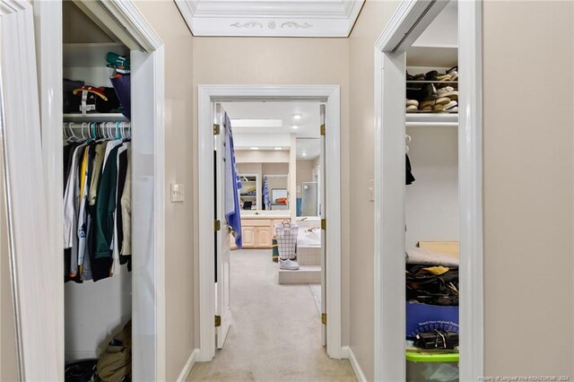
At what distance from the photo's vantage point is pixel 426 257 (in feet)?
5.96

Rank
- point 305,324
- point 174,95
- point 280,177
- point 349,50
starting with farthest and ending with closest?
point 280,177 → point 305,324 → point 349,50 → point 174,95

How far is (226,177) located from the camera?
98.2 inches

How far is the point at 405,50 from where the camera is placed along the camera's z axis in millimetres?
1463

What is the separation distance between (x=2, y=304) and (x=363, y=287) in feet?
5.59

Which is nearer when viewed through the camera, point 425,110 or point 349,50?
point 425,110

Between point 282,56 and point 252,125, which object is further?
point 252,125

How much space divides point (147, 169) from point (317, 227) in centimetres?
451

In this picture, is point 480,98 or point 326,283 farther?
point 326,283

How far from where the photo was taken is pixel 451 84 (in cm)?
188

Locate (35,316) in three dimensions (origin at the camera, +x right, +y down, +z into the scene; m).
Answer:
(-0.68, 0.34, 0.73)

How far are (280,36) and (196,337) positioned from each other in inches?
98.5

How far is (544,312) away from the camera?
61 centimetres

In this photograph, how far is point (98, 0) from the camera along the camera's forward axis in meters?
1.07

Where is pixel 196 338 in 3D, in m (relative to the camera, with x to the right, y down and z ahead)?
(-0.72, 1.17, 2.15)

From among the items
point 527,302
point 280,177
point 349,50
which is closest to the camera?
point 527,302

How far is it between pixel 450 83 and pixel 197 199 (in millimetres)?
2019

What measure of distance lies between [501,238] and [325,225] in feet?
5.03

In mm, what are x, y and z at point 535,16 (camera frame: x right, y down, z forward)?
(575, -403, 625)

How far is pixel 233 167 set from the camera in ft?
8.98

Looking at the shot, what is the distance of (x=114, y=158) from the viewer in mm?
1540

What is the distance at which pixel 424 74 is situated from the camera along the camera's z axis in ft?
6.01

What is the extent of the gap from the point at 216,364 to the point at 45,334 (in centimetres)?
165
